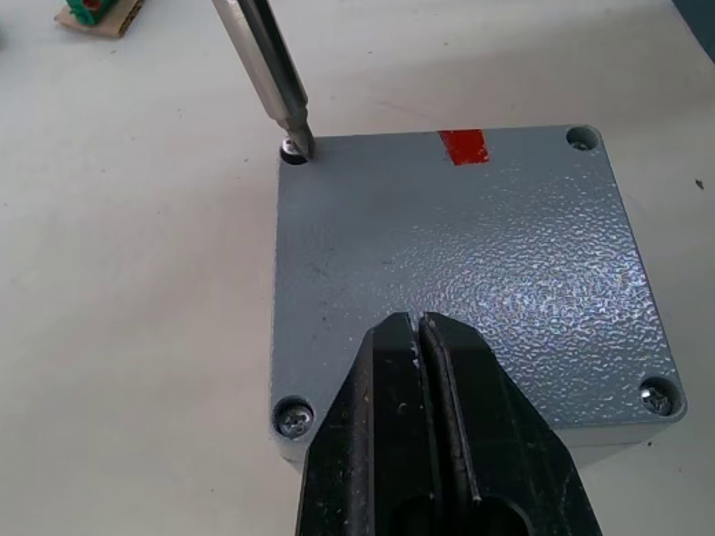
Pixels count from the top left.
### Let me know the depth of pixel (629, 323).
10.1cm.

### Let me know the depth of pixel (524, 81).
21.3cm.

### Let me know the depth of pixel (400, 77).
21.3cm.

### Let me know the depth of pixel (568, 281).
10.6cm.

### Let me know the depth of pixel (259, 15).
9.5cm.

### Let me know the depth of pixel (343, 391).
7.7cm.

